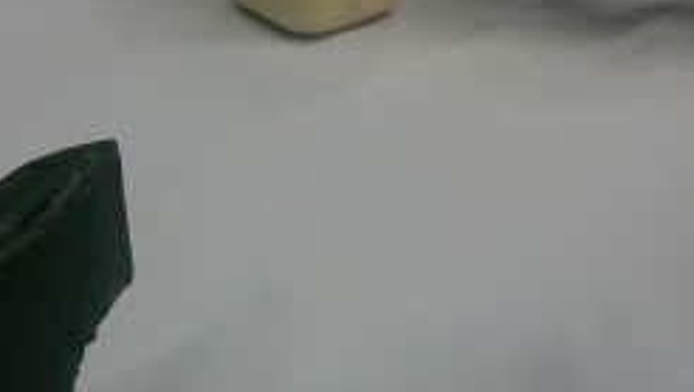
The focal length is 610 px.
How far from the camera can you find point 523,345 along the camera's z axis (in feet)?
0.598

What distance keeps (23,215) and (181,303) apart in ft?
0.403

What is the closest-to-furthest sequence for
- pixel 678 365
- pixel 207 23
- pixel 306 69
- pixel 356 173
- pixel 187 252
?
pixel 678 365, pixel 187 252, pixel 356 173, pixel 306 69, pixel 207 23

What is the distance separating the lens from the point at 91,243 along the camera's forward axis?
0.082 m

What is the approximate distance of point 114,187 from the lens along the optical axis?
0.088 metres

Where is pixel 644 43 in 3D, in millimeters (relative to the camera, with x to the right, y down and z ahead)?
(175, -89, 346)

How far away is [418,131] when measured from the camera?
266mm

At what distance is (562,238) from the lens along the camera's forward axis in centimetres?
21.8

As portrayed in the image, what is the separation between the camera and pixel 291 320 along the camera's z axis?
0.612 ft

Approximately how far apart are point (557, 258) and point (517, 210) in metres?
0.025

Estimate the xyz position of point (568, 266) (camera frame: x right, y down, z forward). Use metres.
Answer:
(0.075, 0.024, 0.207)

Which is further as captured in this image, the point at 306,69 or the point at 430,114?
the point at 306,69

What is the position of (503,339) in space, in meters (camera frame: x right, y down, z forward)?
(0.046, 0.042, 0.183)

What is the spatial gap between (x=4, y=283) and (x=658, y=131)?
278 mm

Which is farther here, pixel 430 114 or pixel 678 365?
pixel 430 114

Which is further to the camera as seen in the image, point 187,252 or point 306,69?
point 306,69

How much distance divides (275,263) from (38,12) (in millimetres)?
237

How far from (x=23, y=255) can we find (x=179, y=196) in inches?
6.32

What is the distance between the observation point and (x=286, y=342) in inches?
7.09

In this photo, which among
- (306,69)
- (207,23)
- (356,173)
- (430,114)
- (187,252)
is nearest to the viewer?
(187,252)

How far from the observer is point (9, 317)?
6.6 cm

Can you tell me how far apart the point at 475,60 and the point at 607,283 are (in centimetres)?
15.6

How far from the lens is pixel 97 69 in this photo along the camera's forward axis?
29.5 cm
